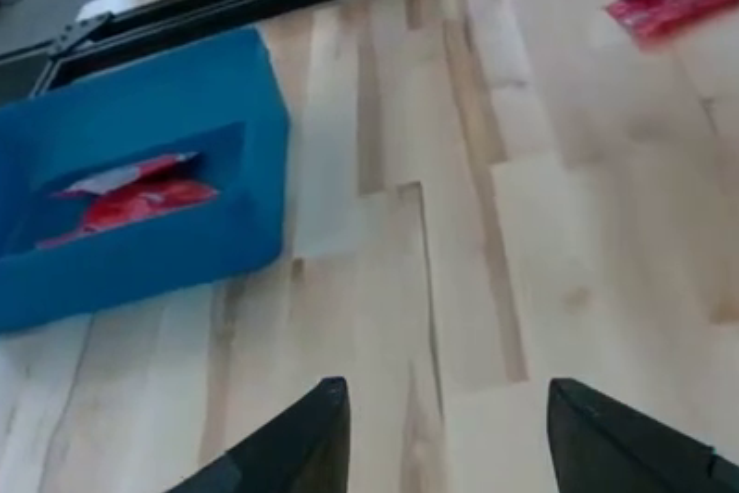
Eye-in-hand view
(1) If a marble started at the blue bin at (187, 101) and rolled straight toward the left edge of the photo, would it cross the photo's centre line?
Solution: No.
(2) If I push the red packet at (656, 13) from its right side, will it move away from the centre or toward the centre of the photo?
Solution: Toward the centre.
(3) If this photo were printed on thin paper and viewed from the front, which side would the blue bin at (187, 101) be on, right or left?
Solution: Left.
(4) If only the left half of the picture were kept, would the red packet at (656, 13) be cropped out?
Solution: Yes.
